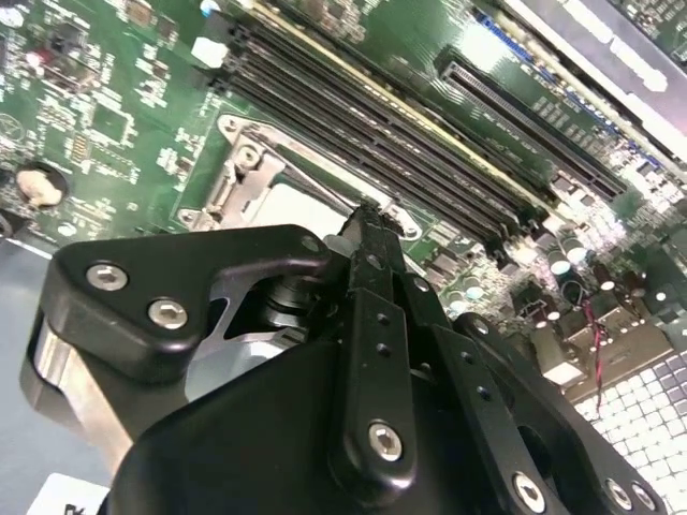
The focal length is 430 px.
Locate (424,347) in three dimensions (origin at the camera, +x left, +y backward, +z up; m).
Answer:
(-0.019, -0.100, -0.021)

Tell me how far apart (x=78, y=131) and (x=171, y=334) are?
0.535ft

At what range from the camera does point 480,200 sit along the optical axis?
185mm

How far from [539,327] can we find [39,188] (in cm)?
26.4

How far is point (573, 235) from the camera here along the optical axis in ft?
0.639

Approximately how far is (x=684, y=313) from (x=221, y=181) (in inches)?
8.35

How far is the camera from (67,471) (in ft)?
0.565

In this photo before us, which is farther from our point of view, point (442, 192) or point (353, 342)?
point (442, 192)

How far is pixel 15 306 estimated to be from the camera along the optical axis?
0.201 metres

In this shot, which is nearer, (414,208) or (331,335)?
(331,335)

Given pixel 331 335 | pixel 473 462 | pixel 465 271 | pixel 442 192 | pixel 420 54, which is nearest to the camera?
pixel 473 462

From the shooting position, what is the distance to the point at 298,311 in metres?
0.110

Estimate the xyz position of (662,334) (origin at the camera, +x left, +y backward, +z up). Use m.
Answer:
(-0.146, -0.192, -0.036)

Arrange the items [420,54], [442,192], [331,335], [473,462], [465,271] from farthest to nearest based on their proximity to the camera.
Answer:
[465,271] > [442,192] > [420,54] > [331,335] > [473,462]

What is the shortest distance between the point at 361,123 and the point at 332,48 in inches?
1.16

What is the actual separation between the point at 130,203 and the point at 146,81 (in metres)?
0.064

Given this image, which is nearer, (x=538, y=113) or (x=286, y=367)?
(x=286, y=367)

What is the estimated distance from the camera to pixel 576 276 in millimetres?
205

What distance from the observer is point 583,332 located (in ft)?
0.696

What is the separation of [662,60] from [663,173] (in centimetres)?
10.9

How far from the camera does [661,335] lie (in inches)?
7.55

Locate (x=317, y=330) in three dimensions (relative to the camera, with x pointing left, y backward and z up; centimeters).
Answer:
(0.6, -11.0, -1.9)

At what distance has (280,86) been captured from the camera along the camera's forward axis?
16.1 centimetres
